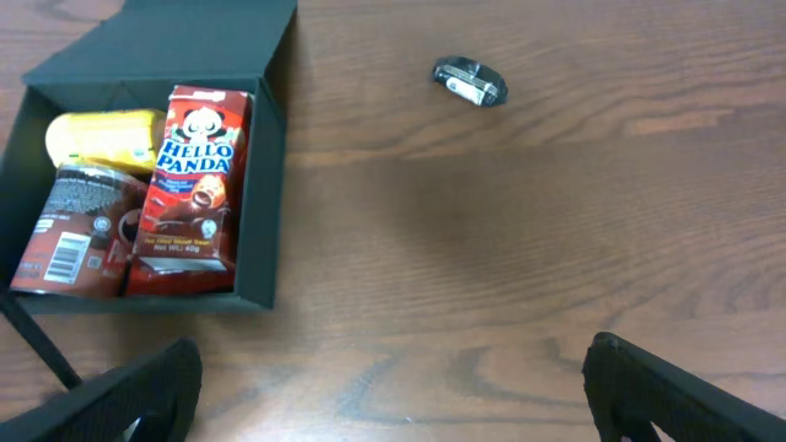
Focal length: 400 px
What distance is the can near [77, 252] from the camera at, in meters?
0.293 m
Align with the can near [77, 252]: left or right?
left
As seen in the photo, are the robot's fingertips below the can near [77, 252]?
yes
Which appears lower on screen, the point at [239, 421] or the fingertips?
the point at [239, 421]
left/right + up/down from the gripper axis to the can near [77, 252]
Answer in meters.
0.232 m to the left, 0.073 m down
